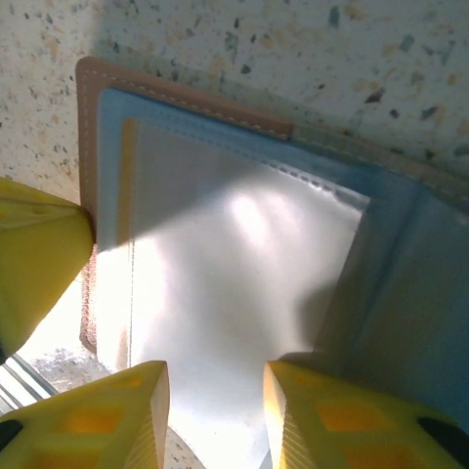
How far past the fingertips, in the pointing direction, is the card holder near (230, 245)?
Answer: 0.3 in.
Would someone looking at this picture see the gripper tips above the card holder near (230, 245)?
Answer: No.
